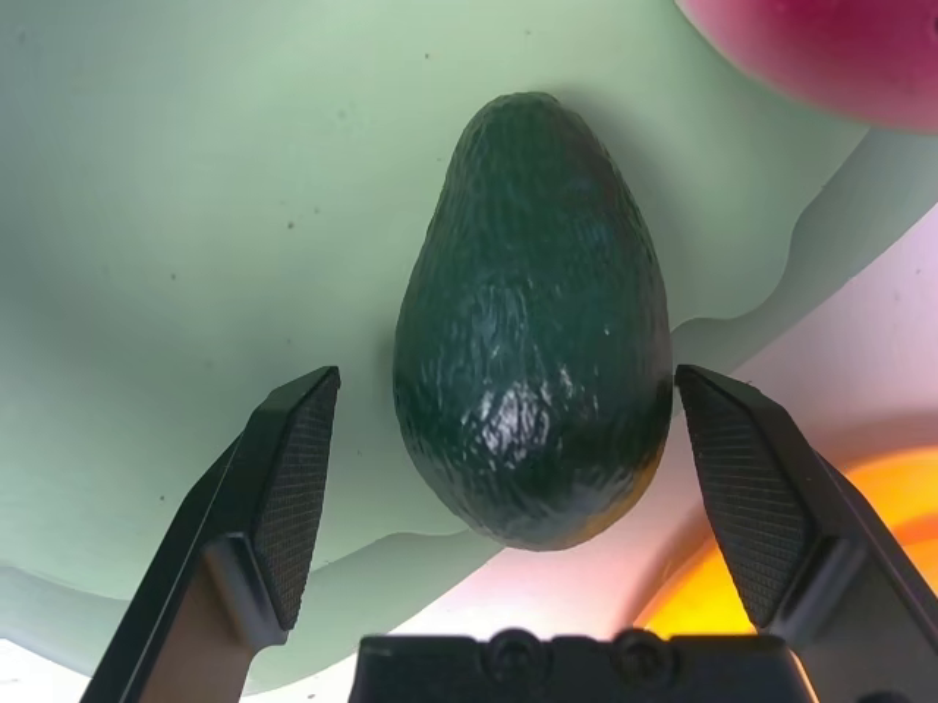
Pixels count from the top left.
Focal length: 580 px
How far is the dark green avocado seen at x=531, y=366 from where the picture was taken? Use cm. 10.0
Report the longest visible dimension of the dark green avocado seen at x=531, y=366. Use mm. 92
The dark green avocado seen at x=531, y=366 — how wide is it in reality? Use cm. 5.4
